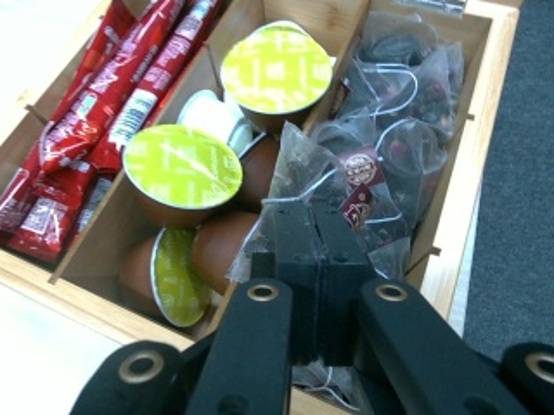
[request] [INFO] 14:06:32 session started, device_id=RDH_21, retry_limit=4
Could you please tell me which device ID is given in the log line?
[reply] The device ID is RDH_21.
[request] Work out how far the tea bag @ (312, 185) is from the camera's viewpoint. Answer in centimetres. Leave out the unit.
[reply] 14.9
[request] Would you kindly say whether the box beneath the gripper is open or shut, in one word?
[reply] Open
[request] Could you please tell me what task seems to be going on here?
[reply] The gripper seems to be reaching into a divided box to pick up one of the items inside.
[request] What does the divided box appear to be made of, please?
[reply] It appears to be made of light-coloured wood, possibly bamboo.
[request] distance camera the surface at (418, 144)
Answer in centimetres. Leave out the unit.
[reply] 17.6
